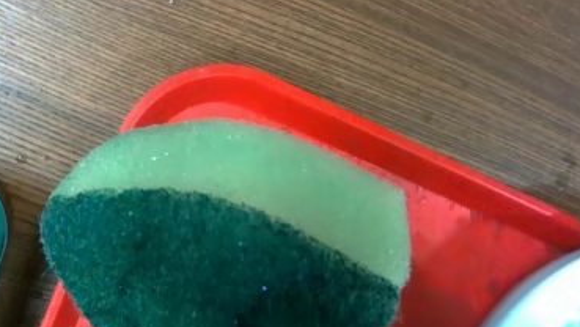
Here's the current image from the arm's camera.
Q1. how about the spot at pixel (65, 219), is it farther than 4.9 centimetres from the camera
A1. Yes

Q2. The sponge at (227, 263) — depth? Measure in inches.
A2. The sponge at (227, 263) sits about 2.7 inches away.

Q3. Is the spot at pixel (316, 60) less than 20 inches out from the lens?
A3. Yes

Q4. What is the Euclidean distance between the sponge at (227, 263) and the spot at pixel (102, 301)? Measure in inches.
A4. I get 0.9 inches.

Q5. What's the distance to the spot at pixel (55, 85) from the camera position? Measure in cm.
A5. Around 21.0 centimetres.

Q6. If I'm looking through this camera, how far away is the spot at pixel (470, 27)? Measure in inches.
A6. I'd say 10.6 inches.

